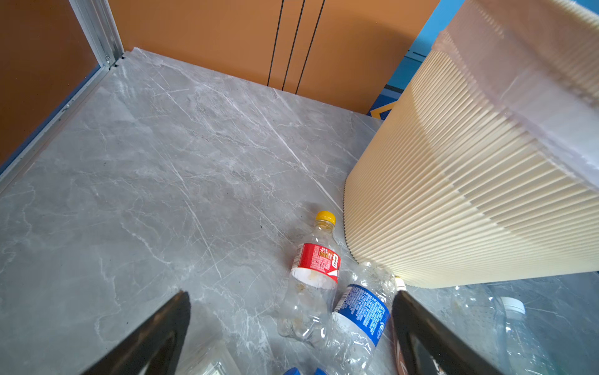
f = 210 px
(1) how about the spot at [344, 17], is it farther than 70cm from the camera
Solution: No
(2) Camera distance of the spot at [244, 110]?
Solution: The camera is 44.4cm from the spot at [244, 110].
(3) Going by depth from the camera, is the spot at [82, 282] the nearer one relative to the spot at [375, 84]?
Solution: Yes
